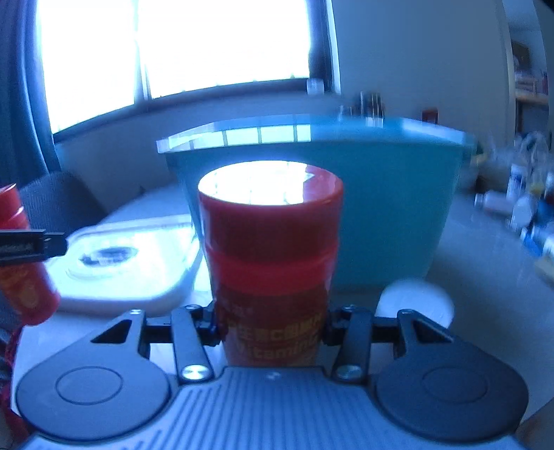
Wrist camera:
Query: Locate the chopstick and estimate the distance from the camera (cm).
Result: This photo doesn't show any chopstick.
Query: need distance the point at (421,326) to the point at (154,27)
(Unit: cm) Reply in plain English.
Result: approx 119.4 cm
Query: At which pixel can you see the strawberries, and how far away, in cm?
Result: This photo doesn't show any strawberries.
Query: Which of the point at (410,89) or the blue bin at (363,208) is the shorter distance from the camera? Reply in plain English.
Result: It's the blue bin at (363,208).
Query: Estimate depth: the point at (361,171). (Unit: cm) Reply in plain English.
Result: That's 20.0 cm.
